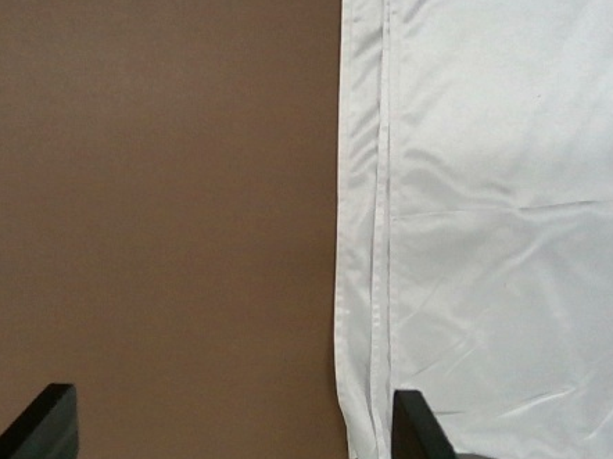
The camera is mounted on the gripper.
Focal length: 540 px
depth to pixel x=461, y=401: 65.9 centimetres.
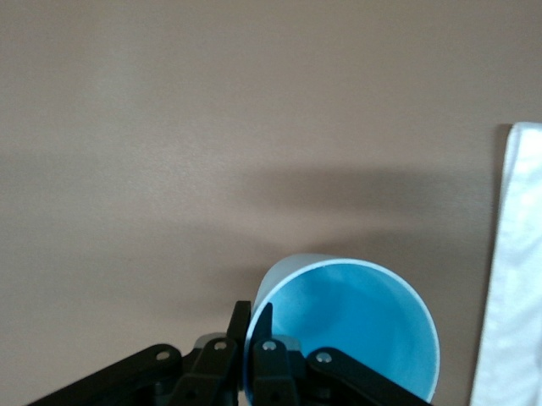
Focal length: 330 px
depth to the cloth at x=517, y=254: 23.6 centimetres.
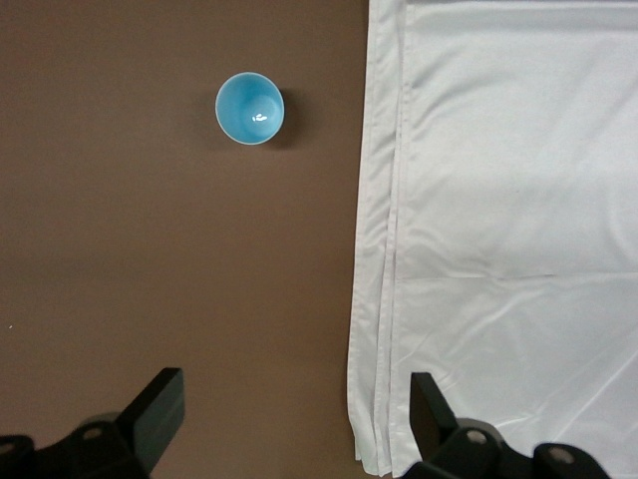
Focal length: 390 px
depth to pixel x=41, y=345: 58.1 centimetres.
